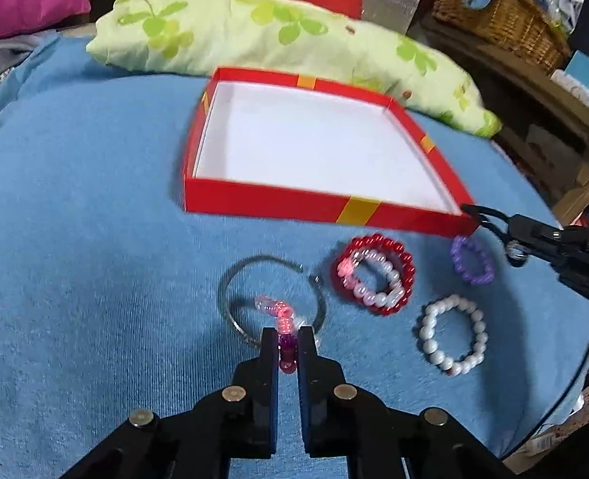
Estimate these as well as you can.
Using depth, how far is the spot at pixel (x=153, y=152) from the spot at pixel (x=494, y=133) (cm)? No need to be exact. Answer in JSON.
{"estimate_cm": 74}
the depth at the spot at pixel (x=494, y=133) (cm)? No need to be exact. Answer in JSON.
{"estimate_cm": 58}
More than 40 centimeters between the camera and the spot at pixel (x=119, y=167)? Answer in JSON.
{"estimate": false}
